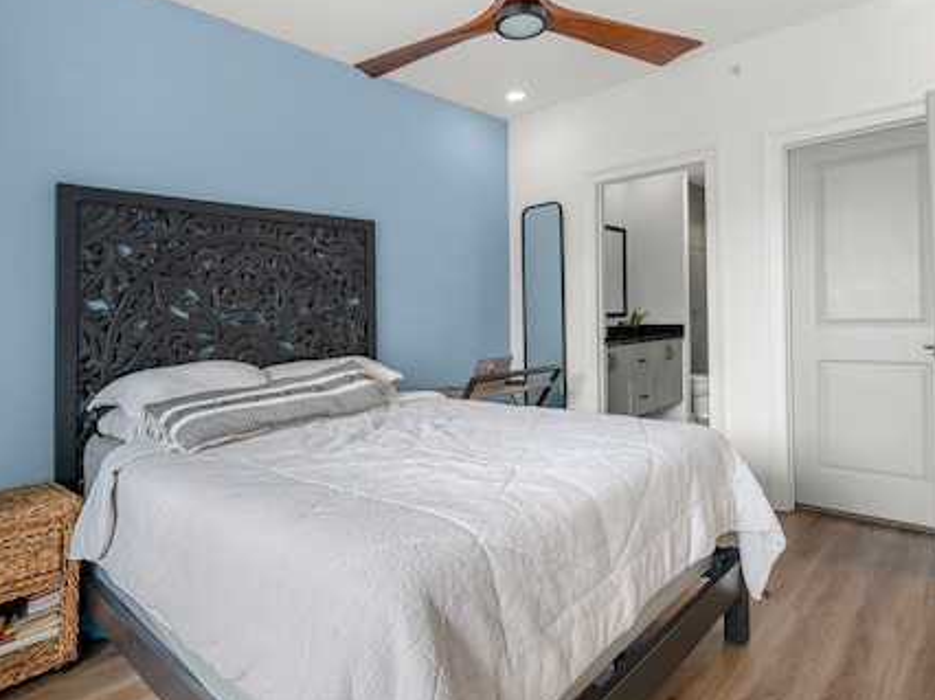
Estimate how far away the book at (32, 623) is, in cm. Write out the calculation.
Edge pixels: (4, 632), (59, 615)
Physical size ≈ 19.2 cm
Apparent size = √((59 − 4)² + (632 − 615)²) = 58 px
Focal length ≈ 590 px
Depth = focal length × physical size ÷ apparent size = 590 × 19.2 ÷ 58 = 195.3 cm
